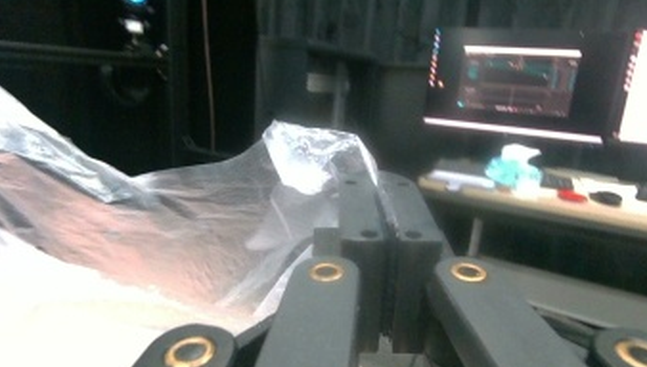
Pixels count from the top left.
Operator: How far is the spot at pixel (395, 194) from where the picture was taken? No need to be exact.
Robot: 10 centimeters
Operator: Who's closer to the camera, the spot at pixel (628, 199) or the spot at pixel (110, 25)?
Robot: the spot at pixel (628, 199)
Operator: How far into the scene is the spot at pixel (56, 119), counting from the camera? No need to be exact.
Robot: 124 centimeters
Operator: How far is the spot at pixel (326, 88) from me, looking through this camera? No need to be exact.
Robot: 201 centimeters
Operator: Could you check which is nearer to the camera, the spot at pixel (46, 29) or the spot at pixel (144, 41)?
Robot: the spot at pixel (46, 29)
